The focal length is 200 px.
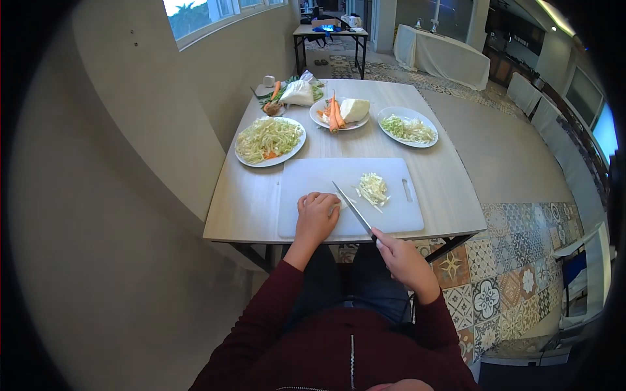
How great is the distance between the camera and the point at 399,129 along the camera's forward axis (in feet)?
1.898

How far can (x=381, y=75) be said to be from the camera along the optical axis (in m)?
2.420

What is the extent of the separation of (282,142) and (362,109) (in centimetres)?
27.7

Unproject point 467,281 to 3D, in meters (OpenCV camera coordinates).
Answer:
(0.982, 0.524, 0.951)

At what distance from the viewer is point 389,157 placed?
1.846 feet

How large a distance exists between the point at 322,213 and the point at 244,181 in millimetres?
262

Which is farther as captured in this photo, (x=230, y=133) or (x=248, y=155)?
(x=230, y=133)

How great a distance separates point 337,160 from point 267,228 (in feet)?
0.881

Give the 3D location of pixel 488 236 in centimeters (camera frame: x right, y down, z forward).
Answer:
(131.7, 27.3, 108.9)

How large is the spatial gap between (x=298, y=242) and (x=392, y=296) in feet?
1.024

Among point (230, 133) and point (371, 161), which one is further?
point (230, 133)

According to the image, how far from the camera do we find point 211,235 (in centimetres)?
45.6

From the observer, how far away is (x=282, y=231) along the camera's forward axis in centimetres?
45.8

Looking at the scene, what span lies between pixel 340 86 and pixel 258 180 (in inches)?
23.41

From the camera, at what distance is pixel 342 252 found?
1.148 m

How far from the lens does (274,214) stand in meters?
0.481

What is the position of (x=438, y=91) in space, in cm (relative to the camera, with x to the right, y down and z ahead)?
(174.8, -157.3, 216.9)

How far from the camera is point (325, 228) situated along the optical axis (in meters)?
0.416

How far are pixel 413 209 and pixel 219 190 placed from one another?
1.737ft

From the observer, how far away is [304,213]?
1.417ft
